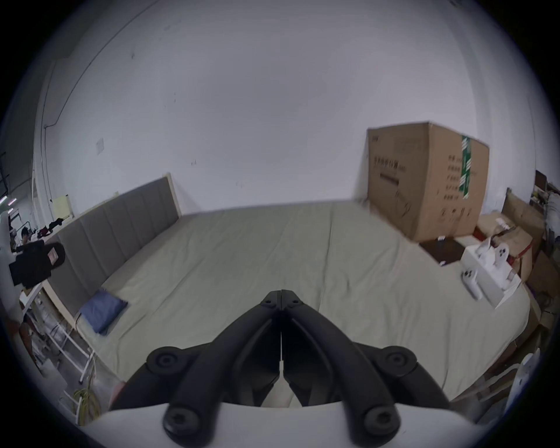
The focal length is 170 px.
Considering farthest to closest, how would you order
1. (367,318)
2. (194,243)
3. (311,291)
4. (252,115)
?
1. (252,115)
2. (194,243)
3. (311,291)
4. (367,318)

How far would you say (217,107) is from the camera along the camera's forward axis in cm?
89.3

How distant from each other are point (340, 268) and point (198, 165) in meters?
1.149

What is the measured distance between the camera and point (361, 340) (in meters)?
0.281

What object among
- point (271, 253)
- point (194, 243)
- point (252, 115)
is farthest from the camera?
point (252, 115)

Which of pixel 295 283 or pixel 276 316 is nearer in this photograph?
pixel 276 316

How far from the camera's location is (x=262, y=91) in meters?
0.838

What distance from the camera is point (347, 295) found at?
404 mm

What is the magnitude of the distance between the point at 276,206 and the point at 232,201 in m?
0.348

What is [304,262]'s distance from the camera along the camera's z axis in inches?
22.11

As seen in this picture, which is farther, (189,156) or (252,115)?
(189,156)

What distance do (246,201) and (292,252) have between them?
689 mm

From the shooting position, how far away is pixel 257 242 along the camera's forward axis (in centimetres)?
71.6

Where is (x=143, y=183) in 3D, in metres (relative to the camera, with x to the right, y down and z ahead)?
(-1.263, -0.378, 1.170)

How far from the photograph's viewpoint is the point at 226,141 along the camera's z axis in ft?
3.300

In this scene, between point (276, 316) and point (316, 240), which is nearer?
point (276, 316)

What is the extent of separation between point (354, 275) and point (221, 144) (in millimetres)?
1097

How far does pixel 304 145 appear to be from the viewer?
988 mm

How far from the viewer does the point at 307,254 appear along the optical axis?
601 mm

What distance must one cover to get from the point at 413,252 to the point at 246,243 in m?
0.704

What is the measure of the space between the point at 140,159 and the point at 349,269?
68.73 inches

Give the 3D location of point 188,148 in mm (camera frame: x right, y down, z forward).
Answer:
(-680, -568, 1029)

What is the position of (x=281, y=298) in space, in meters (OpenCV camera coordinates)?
(0.001, 0.044, 0.092)
